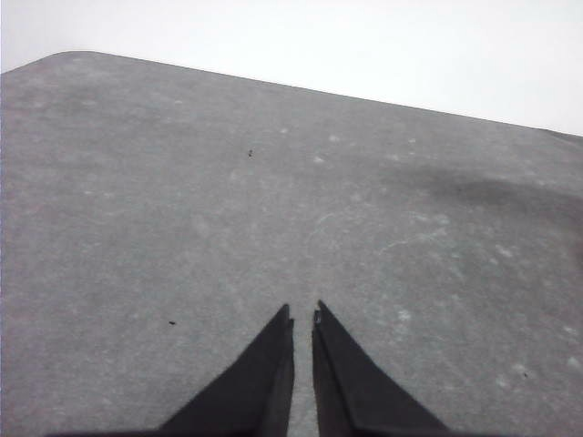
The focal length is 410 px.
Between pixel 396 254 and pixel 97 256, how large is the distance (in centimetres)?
23.0

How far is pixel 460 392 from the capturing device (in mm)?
243

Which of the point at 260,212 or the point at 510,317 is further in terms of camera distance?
the point at 260,212

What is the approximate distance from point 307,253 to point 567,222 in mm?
300

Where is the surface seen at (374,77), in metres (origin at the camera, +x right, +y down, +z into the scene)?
(0.119, -0.233, 0.689)

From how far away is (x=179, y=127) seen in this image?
49.2 cm

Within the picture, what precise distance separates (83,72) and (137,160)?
28.7cm

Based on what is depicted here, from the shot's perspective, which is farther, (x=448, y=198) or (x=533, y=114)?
(x=533, y=114)

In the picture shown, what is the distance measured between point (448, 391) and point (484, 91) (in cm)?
58.7

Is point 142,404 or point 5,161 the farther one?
point 5,161

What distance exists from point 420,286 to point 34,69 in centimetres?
59.1

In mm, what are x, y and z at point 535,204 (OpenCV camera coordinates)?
(260, -15, 467)

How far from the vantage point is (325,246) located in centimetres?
34.1

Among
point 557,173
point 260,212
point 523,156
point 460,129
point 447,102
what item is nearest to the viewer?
point 260,212

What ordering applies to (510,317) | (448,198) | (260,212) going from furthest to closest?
(448,198), (260,212), (510,317)

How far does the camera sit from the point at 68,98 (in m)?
0.51

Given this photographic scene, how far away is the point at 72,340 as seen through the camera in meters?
0.23

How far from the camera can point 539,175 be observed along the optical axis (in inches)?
21.30

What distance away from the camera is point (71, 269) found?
275 millimetres

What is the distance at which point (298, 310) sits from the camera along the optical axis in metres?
0.28

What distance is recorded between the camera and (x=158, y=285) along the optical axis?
0.28 metres

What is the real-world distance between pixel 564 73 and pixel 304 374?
2.236 feet

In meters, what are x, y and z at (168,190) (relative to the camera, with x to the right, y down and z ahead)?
(-0.122, -0.024, 0.373)
